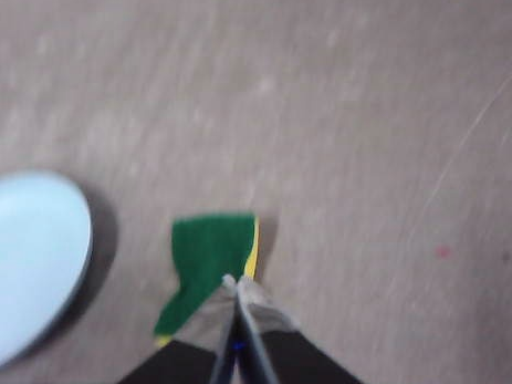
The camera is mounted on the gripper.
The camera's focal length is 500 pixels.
To grab the yellow-green sponge at (207, 266), do I steer left or right?

Left

How much farther forward along the gripper's axis is the yellow-green sponge at (207, 266) than the fingertips?

Approximately 200 millimetres

